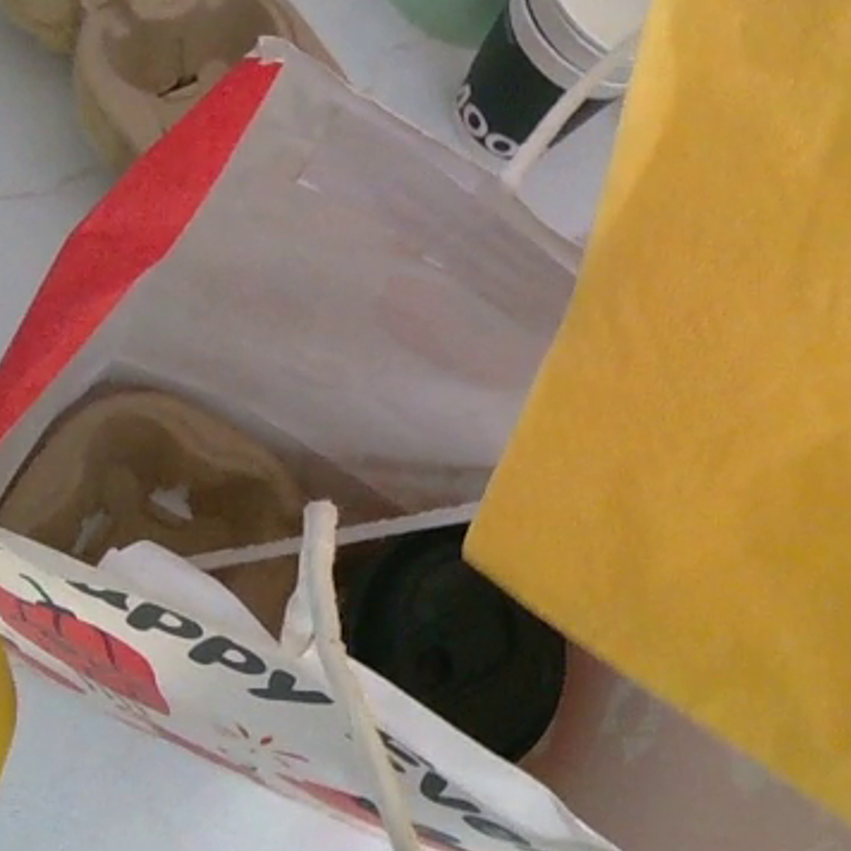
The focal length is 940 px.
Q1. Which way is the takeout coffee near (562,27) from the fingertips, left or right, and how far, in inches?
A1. right 1.7 inches

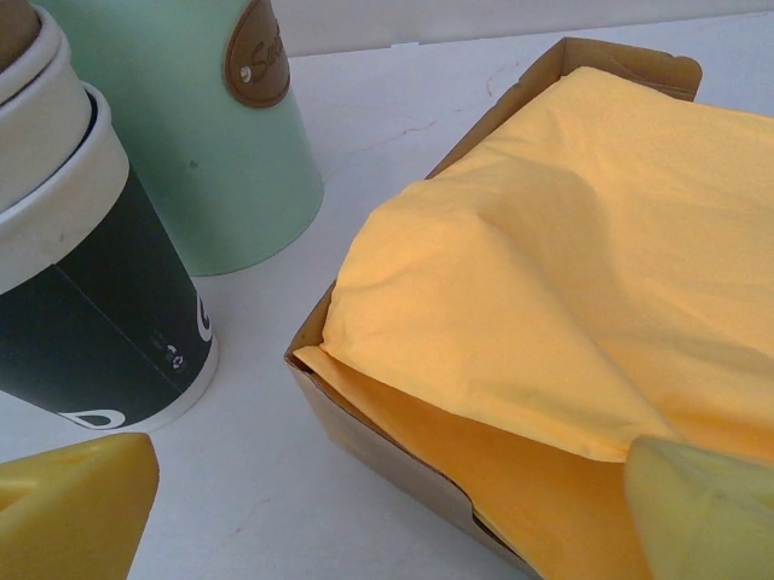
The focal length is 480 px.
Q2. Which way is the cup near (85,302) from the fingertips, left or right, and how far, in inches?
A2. left 3.5 inches

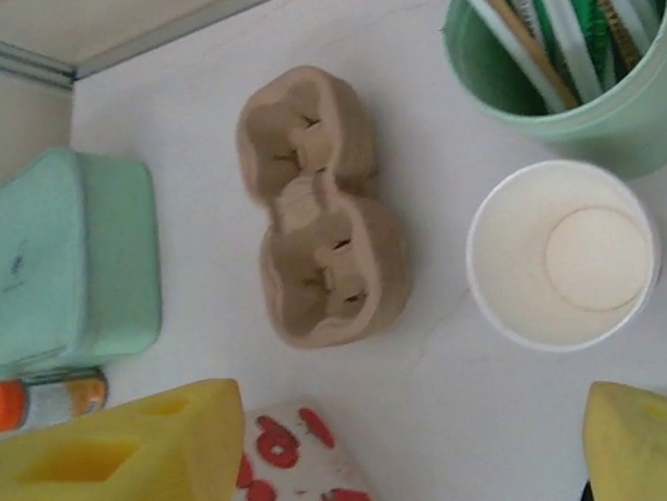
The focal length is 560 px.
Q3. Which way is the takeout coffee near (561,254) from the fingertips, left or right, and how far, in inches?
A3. right 3.6 inches

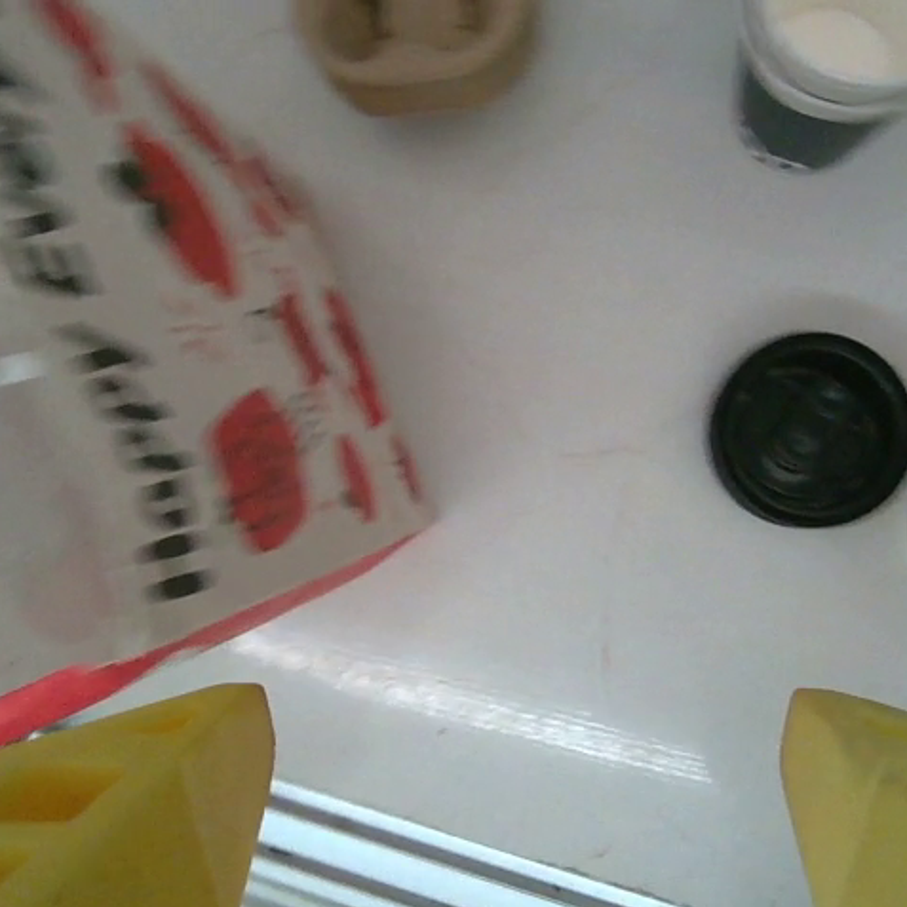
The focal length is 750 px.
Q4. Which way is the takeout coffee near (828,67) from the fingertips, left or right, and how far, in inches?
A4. right 4.0 inches

